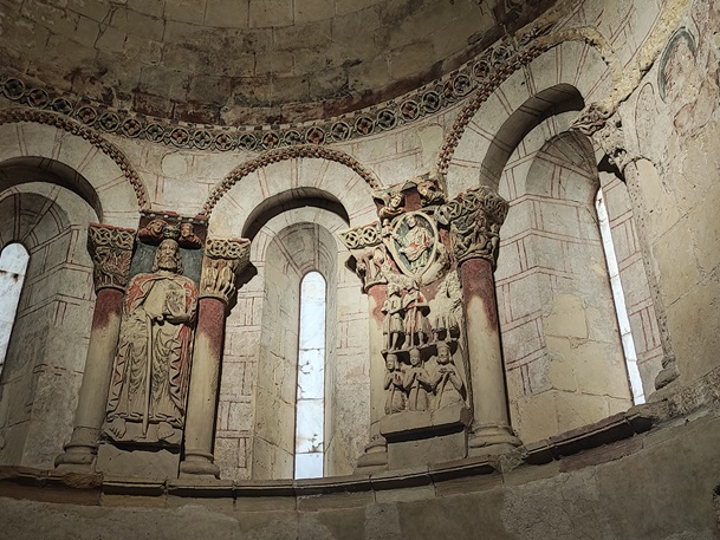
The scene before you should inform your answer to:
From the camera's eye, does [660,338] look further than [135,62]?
No

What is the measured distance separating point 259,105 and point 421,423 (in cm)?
433

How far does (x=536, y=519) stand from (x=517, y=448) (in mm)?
616

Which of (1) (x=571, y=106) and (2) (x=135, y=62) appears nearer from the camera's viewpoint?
(1) (x=571, y=106)

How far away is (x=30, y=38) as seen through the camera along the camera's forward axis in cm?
872

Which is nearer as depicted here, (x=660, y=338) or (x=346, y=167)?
(x=660, y=338)

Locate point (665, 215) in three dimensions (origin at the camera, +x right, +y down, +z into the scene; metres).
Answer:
(2.21, -0.40, 6.11)

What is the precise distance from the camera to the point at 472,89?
8.45 meters

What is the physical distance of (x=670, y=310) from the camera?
5.96 m

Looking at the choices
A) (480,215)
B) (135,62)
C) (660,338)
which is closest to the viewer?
(660,338)

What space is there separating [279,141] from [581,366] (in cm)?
410

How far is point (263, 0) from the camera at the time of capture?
9.64 meters

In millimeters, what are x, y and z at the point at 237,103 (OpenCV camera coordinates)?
(-1418, -1923, 9397)

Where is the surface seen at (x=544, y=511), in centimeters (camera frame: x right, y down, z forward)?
(131, 172, 603)

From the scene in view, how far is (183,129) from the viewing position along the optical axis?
9108mm

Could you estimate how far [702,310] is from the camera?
5.58 m

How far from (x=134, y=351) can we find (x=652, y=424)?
14.7 ft

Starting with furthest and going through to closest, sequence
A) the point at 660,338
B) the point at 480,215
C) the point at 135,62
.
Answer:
the point at 135,62 → the point at 480,215 → the point at 660,338

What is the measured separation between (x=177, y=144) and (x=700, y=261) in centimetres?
561

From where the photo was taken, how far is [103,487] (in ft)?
22.1

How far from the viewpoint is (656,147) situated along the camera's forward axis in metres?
6.32

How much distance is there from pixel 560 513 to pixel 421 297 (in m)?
2.36

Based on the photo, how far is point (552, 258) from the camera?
299 inches
